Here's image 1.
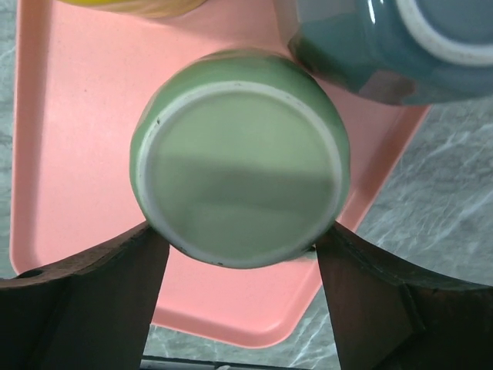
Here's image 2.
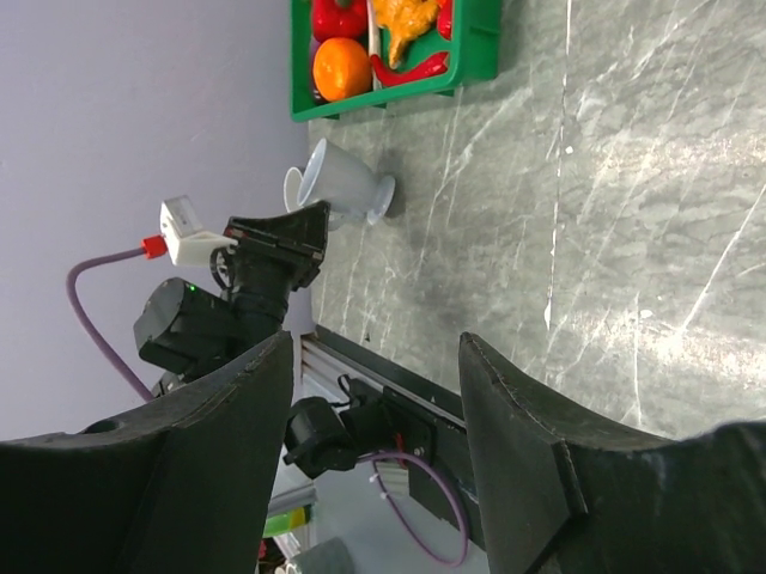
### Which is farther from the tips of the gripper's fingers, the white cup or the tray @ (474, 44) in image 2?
The white cup

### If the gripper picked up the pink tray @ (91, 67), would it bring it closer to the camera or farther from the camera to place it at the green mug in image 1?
Closer

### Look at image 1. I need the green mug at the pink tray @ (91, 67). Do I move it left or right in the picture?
Left

